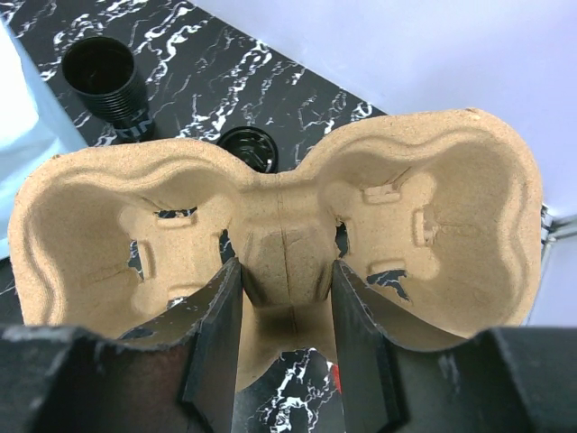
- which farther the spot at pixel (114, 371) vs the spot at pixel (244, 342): The spot at pixel (244, 342)
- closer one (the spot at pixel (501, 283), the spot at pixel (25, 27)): The spot at pixel (501, 283)
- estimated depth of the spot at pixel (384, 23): 487mm
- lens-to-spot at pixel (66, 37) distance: 596mm
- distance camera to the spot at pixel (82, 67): 454mm
